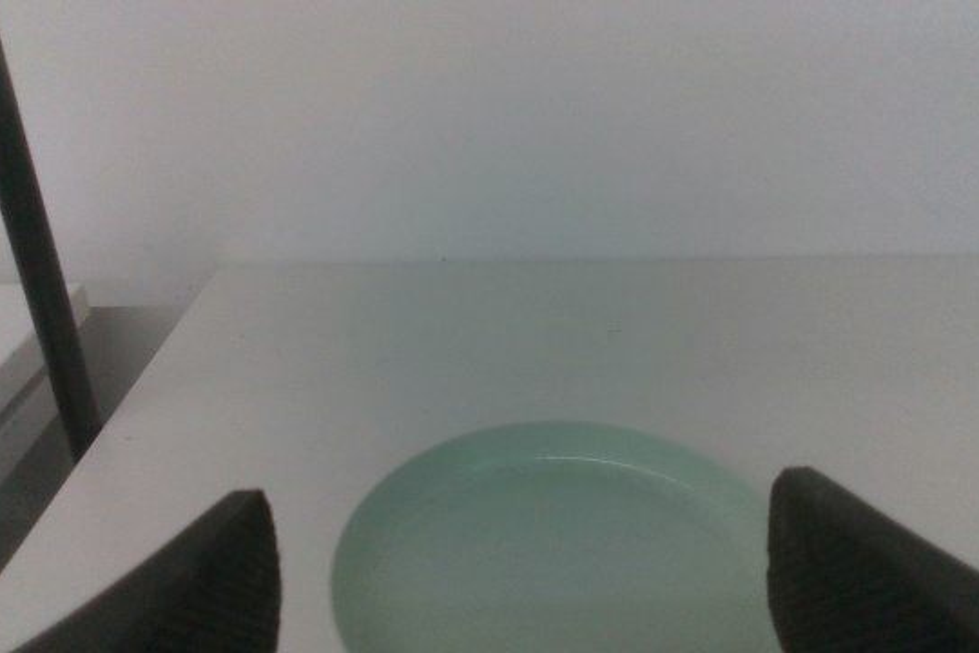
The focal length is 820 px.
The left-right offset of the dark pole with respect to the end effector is 23.8 centimeters left.
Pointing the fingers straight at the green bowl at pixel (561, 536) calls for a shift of 2.0 centimeters right and 15.0 centimeters down.
